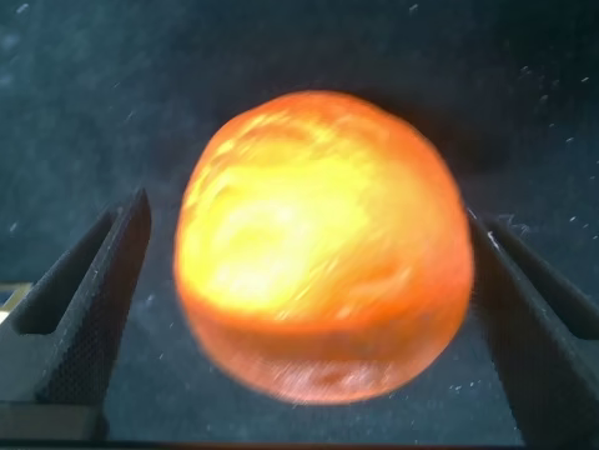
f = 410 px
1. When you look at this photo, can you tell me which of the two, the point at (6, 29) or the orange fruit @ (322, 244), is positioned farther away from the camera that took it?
point at (6, 29)
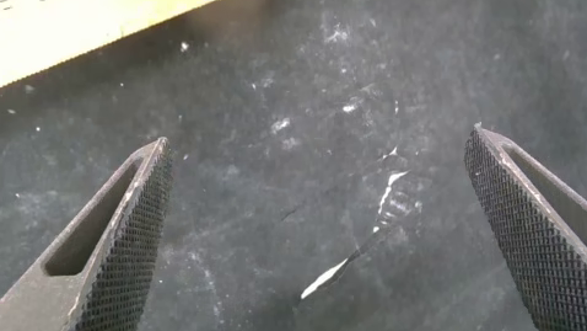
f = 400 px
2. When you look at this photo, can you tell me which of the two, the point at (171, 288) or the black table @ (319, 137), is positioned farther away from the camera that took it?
black table @ (319, 137)
